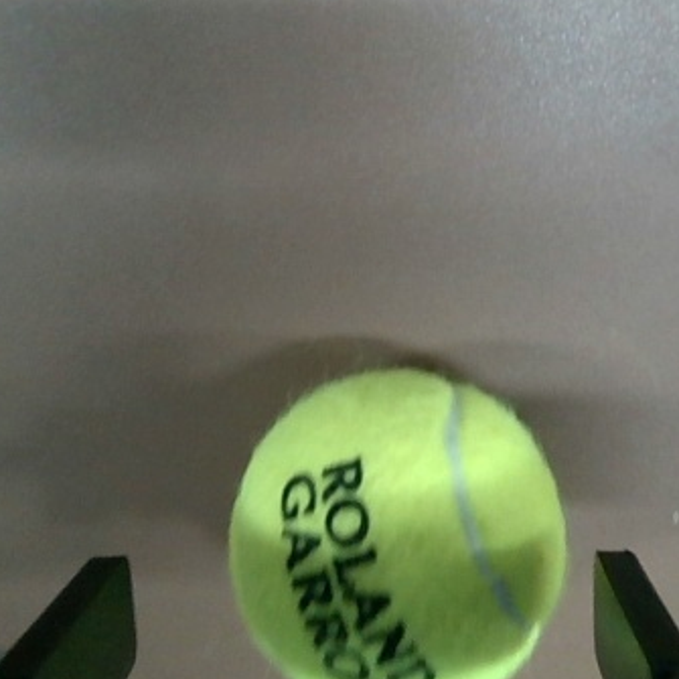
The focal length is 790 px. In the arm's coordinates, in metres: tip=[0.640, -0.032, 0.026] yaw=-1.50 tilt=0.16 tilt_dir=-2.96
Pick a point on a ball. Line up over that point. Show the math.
Ball: at (396, 540)
Where the gripper would land: (364, 570)
Gap right in the picture ≈ 0.007 m
Gap up in the picture ≈ 0.025 m
Picture right, in the arm's axes = (cos(yaw), sin(yaw)) = (cos(-1.50), sin(-1.50)) = (0.071, -0.997)
Picture up, in the arm's axes = (-sin(yaw), cos(yaw)) = (0.997, 0.071)
Move = gap right · picture right + gap up · picture up = 0.007 · (0.071, -0.997) + 0.025 · (0.997, 0.071) = (0.025, -0.005) m
New position = tip + move = (0.640, -0.032) + (0.025, -0.005) = (0.665, -0.037) m
Length of the move = √(0.025² + (-0.005)²) = 0.025 m
Lined up to begin with (within 0.02 m)? 0.025 ≥ 0.02, so no
